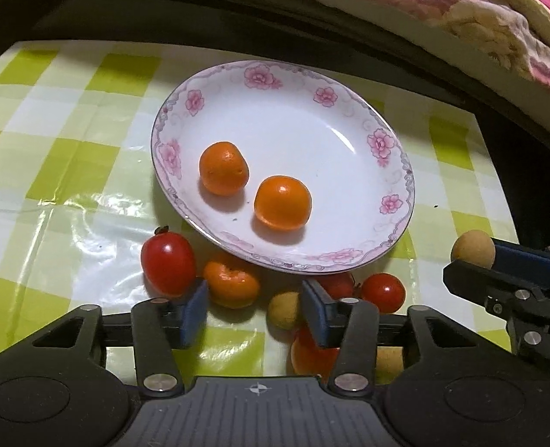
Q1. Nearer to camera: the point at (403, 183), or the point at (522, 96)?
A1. the point at (403, 183)

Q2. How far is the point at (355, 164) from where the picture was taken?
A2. 0.25 meters

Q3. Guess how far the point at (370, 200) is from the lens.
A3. 0.23 meters

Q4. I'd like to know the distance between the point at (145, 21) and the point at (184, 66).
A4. 0.07 meters

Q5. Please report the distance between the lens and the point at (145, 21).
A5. 0.25 meters

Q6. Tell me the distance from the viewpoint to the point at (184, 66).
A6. 0.27 meters

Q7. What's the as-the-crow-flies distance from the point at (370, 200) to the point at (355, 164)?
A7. 0.04 meters

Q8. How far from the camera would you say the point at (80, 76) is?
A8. 0.23 meters

